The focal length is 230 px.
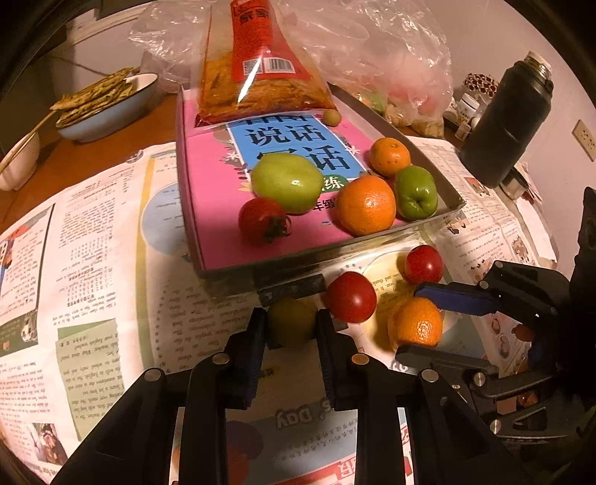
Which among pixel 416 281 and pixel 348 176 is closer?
pixel 416 281

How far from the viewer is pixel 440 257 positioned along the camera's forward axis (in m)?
0.147

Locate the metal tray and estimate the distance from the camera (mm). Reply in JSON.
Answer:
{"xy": [397, 234], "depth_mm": 141}

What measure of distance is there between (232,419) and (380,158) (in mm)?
231

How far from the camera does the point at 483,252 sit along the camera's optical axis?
19.8cm

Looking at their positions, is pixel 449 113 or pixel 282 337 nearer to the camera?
pixel 282 337

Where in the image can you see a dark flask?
[506, 119]

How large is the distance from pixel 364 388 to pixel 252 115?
267 millimetres

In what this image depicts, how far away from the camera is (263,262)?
0.353ft

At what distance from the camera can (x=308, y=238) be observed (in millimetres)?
153

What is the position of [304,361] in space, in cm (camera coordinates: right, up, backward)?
(0.6, -6.0, -12.1)

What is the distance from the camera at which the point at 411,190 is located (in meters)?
0.148

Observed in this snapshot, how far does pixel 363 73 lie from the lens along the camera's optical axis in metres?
0.237

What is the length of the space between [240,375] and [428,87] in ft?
1.330

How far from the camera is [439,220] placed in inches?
6.31

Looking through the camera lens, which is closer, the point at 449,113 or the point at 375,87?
the point at 375,87

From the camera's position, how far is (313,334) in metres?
0.115

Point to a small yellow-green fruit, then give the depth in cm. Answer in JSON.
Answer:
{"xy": [291, 317], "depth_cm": 11.0}

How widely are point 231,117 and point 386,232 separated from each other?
20.3 cm

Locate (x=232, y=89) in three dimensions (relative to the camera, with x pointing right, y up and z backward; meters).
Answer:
(-0.067, 0.182, -0.199)

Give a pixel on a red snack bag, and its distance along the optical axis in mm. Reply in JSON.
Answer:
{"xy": [257, 75], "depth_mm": 193}
